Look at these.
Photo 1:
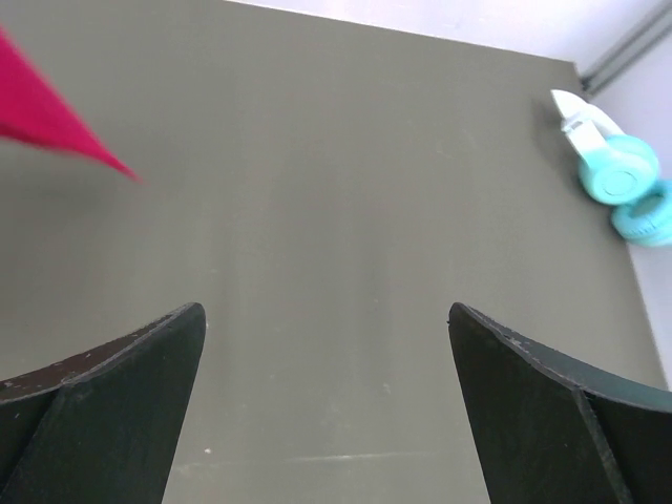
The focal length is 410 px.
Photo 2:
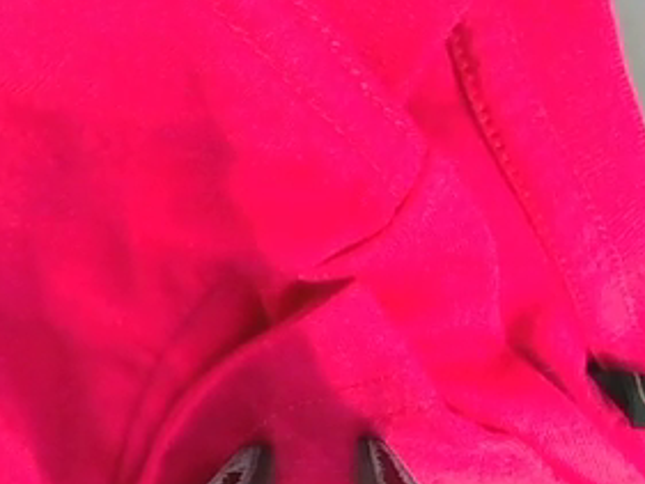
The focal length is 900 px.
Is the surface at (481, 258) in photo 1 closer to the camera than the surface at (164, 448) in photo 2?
no
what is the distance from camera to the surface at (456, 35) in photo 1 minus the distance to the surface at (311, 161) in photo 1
about 11 centimetres
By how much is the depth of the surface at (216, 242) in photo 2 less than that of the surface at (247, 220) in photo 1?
28 centimetres
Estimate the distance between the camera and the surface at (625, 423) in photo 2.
about 16 centimetres
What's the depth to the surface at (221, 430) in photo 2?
about 14 centimetres
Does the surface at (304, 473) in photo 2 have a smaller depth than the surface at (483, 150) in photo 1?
yes
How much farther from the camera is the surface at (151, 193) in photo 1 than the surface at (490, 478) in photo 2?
26 centimetres
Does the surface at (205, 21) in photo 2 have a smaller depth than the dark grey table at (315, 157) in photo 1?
yes
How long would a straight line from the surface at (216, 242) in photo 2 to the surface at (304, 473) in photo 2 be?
about 4 centimetres
